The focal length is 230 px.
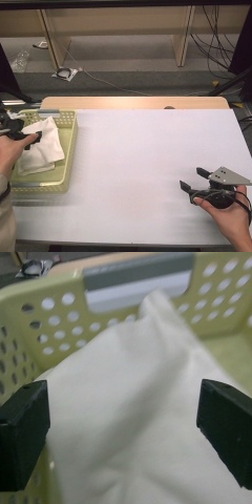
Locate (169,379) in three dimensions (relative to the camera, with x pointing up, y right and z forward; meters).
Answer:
(-0.001, 0.034, 0.184)

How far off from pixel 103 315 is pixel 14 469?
0.139 metres

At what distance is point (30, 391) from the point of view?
86 mm

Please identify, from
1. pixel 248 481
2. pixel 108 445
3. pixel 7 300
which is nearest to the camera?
pixel 248 481

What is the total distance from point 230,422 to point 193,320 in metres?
0.144

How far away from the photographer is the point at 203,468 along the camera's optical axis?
0.546ft

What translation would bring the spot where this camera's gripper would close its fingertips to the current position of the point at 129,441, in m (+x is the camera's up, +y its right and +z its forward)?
(-0.041, 0.003, 0.062)

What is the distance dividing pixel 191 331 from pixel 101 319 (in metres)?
0.088

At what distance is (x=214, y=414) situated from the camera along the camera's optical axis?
0.093 metres

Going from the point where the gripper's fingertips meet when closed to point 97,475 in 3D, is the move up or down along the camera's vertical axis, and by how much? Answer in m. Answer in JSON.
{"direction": "down", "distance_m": 0.064}

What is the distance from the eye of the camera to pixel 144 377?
178 millimetres

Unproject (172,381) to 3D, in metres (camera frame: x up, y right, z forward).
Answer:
(-0.003, 0.037, 0.186)

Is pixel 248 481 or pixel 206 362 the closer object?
pixel 248 481

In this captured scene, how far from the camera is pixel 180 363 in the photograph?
0.614 feet

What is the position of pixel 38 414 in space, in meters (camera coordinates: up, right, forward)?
(-0.014, -0.033, 0.084)

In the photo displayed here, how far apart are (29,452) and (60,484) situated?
0.102 metres

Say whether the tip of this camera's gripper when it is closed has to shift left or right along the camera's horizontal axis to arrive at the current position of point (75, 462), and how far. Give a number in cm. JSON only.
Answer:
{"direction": "left", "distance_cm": 3.7}

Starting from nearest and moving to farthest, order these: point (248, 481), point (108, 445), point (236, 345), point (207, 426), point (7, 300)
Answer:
point (248, 481) → point (207, 426) → point (7, 300) → point (108, 445) → point (236, 345)

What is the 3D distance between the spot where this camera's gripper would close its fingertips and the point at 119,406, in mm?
61

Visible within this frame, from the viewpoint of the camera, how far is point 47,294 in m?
0.153

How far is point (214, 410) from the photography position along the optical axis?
93 millimetres

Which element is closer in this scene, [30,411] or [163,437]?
[30,411]

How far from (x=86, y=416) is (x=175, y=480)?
7.8 centimetres

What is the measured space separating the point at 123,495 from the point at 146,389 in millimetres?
78

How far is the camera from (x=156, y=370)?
0.180 m

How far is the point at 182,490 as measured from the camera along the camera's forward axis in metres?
0.161

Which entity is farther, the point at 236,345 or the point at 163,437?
the point at 236,345
